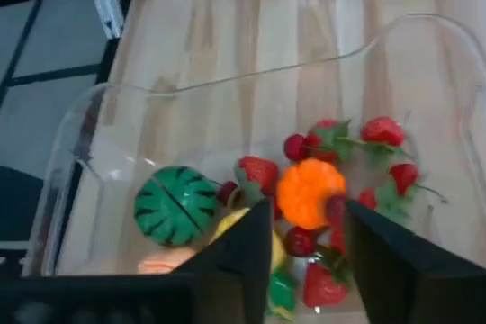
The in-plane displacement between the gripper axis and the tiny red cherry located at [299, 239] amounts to 0 cm to the left and 7 cm down.
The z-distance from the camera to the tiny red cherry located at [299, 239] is 21 cm.
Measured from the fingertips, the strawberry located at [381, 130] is 13 cm away.
